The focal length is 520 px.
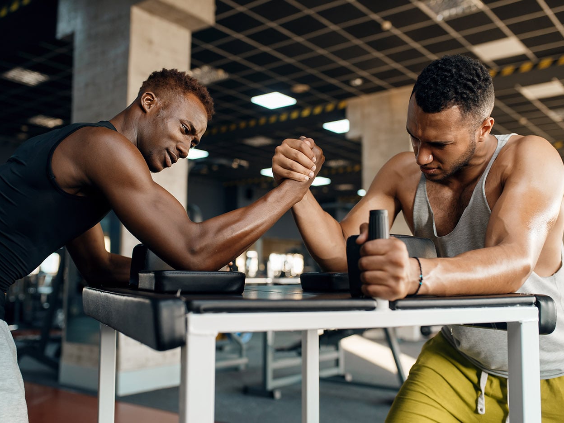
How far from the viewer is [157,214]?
112 cm

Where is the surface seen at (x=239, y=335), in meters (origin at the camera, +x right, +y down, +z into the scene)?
(-0.49, 1.42, 5.94)

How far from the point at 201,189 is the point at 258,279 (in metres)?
13.3

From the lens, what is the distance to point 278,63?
686cm

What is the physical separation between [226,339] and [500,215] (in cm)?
596

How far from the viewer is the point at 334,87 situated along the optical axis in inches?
307

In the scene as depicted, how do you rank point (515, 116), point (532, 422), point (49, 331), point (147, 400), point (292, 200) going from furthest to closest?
point (515, 116)
point (49, 331)
point (147, 400)
point (292, 200)
point (532, 422)

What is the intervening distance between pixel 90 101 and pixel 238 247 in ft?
13.6

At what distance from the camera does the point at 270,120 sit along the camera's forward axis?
9.32 m

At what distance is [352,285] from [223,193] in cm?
1566

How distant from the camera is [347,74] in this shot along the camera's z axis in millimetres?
7284

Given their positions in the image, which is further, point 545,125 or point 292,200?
point 545,125

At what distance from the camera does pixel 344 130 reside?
32.7ft

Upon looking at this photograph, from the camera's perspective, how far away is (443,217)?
1.50 m

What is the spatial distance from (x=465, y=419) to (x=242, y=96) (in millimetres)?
7337

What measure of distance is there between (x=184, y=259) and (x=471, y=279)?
56cm

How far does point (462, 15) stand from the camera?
554 centimetres

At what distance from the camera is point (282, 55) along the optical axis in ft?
21.7

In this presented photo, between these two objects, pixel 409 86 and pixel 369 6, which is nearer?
pixel 369 6

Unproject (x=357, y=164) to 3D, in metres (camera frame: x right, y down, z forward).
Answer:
(1.98, -1.22, 13.55)

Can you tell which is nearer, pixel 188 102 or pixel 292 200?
pixel 292 200

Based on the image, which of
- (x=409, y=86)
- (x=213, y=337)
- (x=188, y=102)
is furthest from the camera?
(x=409, y=86)

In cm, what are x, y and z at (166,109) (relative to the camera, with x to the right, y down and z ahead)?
(-33, -30, 150)
